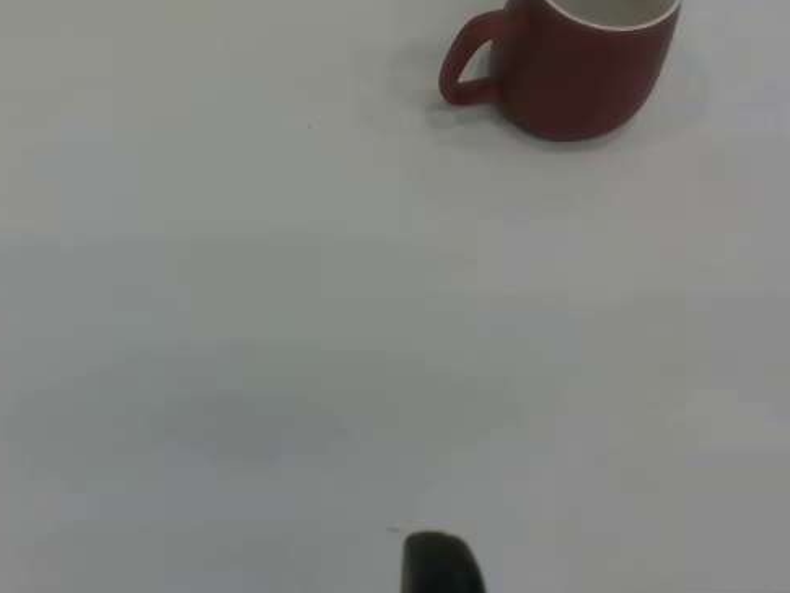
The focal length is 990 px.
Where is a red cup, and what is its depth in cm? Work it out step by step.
Pixel: (582, 38)
Edge pixels: (447, 57), (665, 57)
Size in pixels = 665 − 447 = 218 px
Real size ≈ 11.0 cm
Depth = focal length × real size / size in pixels = 990 × 11.0 / 218 = 50.0 cm
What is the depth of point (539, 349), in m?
0.52
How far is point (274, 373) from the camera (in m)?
0.51
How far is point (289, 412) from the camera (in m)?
0.50
